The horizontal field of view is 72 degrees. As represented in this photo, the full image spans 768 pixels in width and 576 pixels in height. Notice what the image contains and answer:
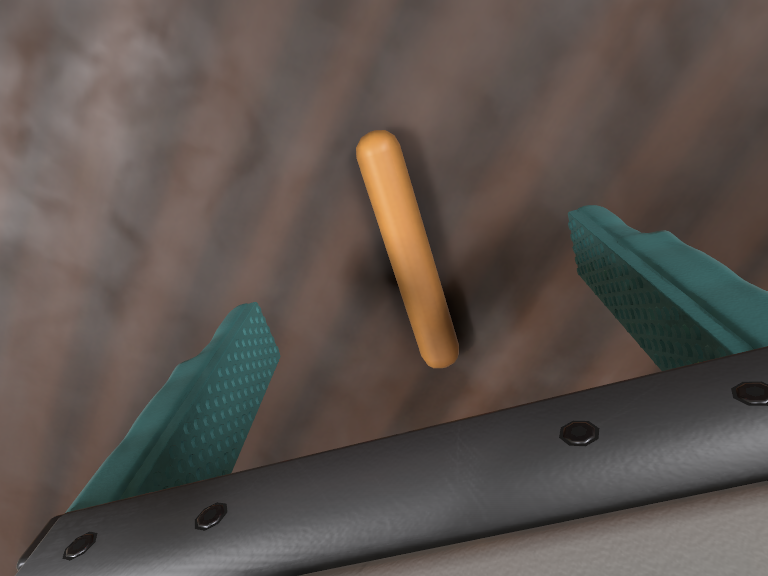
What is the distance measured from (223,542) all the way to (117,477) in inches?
2.13

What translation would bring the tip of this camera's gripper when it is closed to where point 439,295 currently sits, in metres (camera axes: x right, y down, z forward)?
(0.013, 0.003, 0.041)

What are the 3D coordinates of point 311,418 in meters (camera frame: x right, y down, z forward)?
(-0.037, 0.067, 0.270)

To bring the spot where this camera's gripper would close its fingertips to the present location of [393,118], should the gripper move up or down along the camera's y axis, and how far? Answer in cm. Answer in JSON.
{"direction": "up", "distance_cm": 6.9}

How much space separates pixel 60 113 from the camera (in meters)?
0.216

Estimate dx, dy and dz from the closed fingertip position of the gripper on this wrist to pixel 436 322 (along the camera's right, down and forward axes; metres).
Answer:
(0.012, 0.015, 0.043)

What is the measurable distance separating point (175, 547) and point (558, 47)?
8.11 inches

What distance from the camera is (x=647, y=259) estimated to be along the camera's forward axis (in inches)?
4.87

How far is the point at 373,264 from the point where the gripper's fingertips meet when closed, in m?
0.055

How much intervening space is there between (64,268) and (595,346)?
0.824ft

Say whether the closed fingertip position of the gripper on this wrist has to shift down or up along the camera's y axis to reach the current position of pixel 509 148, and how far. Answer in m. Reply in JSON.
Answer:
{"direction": "up", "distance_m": 0.058}

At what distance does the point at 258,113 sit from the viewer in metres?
0.214

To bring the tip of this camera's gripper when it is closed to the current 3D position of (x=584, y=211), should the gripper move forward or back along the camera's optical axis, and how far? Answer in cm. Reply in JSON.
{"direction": "back", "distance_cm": 1.9}

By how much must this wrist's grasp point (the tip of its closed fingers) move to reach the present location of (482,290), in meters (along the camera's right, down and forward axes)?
(0.034, 0.001, 0.055)

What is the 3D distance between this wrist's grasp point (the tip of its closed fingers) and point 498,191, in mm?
67

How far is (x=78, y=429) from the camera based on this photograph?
0.277 metres

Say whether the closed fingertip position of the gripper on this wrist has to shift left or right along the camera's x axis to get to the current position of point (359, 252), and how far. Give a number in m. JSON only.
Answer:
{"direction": "left", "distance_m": 0.022}

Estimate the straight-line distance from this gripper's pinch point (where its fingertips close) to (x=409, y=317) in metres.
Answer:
0.050

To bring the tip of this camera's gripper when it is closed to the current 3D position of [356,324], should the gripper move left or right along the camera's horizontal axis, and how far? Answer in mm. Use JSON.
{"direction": "left", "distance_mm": 24}

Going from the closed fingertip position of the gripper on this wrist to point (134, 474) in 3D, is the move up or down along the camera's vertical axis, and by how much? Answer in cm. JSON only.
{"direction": "down", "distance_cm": 3.9}
